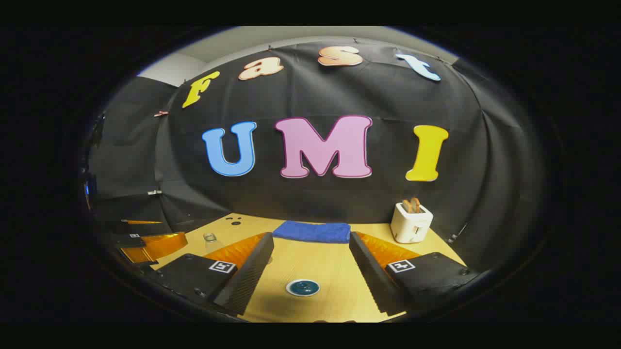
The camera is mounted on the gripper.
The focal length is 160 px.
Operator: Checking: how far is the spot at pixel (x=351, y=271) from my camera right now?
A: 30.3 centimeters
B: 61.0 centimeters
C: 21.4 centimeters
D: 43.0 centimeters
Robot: D: 43.0 centimeters
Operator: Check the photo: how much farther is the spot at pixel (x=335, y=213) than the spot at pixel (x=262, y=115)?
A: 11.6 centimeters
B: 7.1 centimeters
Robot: A: 11.6 centimeters
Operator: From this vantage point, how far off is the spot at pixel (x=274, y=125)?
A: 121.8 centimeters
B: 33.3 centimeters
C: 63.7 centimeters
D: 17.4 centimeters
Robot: C: 63.7 centimeters
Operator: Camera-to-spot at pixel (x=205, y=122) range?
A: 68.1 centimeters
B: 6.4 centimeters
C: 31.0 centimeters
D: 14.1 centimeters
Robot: A: 68.1 centimeters
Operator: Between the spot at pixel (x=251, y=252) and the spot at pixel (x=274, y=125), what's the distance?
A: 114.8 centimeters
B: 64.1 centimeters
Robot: B: 64.1 centimeters
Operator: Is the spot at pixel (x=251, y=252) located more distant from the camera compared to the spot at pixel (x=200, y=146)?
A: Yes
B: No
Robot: B: No
